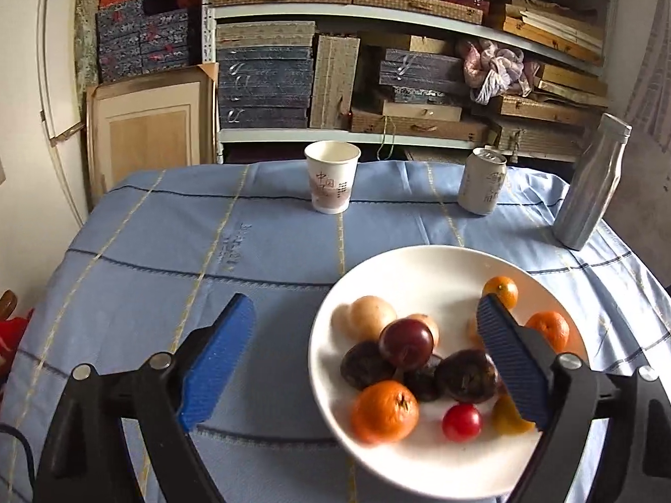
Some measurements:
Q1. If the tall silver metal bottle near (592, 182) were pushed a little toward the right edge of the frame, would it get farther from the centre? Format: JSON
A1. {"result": "yes"}

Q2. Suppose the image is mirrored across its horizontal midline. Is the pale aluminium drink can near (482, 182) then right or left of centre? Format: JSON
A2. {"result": "right"}

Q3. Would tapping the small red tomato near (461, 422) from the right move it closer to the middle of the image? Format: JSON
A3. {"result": "yes"}

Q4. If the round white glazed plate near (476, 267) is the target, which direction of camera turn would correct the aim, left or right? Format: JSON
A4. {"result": "right"}

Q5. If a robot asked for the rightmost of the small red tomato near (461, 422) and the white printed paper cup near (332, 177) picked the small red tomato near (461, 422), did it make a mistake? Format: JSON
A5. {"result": "no"}

